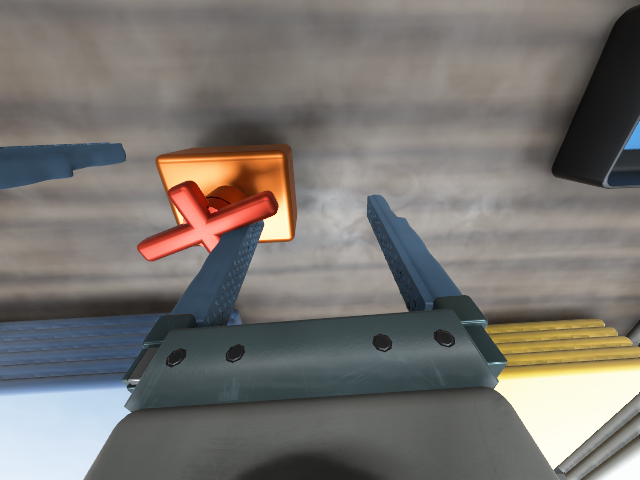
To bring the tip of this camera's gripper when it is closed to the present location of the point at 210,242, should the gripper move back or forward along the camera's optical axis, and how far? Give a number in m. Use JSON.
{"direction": "back", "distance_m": 0.033}

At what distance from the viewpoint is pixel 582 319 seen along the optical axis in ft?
1.103

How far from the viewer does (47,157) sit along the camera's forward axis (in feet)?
0.326

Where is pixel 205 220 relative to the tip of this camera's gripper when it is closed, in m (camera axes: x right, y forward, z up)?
(-0.061, -0.039, -0.011)

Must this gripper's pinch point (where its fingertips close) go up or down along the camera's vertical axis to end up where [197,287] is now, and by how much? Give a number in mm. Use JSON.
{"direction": "down", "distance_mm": 41}

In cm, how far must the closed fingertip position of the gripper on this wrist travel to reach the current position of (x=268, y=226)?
4.3

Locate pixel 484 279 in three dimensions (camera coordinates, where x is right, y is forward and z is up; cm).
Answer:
(21.9, 29.8, -5.3)

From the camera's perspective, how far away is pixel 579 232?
271 millimetres

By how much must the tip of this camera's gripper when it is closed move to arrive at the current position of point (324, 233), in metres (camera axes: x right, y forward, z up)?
(0.009, 0.089, -0.014)

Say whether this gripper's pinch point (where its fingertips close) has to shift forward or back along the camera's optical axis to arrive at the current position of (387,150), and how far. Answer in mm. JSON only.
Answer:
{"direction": "forward", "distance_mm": 50}

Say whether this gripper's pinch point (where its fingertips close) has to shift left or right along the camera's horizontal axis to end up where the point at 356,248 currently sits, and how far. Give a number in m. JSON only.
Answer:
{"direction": "right", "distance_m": 0.048}

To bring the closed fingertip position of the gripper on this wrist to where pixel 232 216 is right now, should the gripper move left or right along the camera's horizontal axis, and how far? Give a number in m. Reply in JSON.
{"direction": "left", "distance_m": 0.045}

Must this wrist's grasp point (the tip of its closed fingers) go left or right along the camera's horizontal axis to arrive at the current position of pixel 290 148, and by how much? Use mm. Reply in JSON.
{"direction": "left", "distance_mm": 22}

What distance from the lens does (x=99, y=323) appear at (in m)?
0.285

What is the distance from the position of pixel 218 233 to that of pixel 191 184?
3.0 cm

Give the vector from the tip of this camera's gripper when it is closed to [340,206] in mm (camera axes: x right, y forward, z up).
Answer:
(26, 75, 14)

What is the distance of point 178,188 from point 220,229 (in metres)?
0.030

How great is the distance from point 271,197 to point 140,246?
3.33 inches

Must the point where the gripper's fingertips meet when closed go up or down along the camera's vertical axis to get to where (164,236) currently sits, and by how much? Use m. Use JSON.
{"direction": "down", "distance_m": 0.020}

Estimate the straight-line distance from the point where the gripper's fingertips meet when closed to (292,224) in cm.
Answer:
2.9
